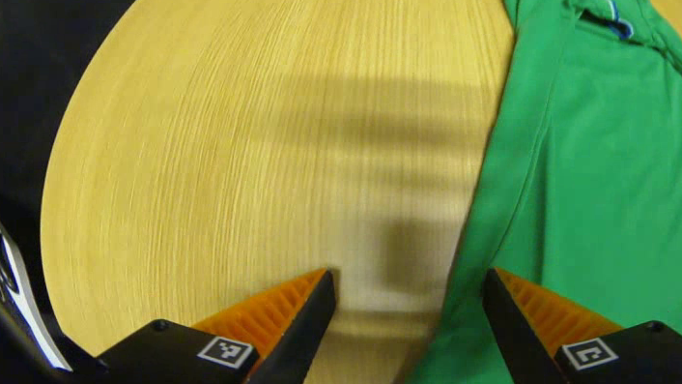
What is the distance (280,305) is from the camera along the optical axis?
0.119 metres

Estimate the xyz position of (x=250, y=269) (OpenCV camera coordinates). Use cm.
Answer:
(-6.0, 5.6, 18.8)

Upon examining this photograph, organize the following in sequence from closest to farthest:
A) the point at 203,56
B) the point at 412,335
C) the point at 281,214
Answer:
the point at 412,335, the point at 281,214, the point at 203,56

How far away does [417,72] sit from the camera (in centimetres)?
19.5

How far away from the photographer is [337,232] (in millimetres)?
183

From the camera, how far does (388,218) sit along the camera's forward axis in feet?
0.581

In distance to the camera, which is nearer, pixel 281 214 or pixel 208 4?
pixel 281 214

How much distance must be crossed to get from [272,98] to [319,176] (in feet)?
0.264

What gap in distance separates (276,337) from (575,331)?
0.326 ft

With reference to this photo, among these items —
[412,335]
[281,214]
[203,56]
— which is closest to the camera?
[412,335]

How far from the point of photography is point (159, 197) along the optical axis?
0.703ft

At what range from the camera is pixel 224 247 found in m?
0.195

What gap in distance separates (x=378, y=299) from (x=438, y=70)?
0.174 m

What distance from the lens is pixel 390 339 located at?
0.160 meters

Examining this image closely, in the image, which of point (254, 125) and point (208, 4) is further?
point (208, 4)

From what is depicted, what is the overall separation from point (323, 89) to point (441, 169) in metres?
0.106

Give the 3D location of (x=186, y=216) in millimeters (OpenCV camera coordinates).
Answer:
(-113, 22, 206)

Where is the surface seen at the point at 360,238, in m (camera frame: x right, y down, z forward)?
(0.011, 0.031, 0.179)

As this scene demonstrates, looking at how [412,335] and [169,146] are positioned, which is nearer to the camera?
[412,335]

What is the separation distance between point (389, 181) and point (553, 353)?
0.138m

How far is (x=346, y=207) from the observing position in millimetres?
186

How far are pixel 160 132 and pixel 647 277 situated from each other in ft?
1.269

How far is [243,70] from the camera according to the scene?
23.3 centimetres
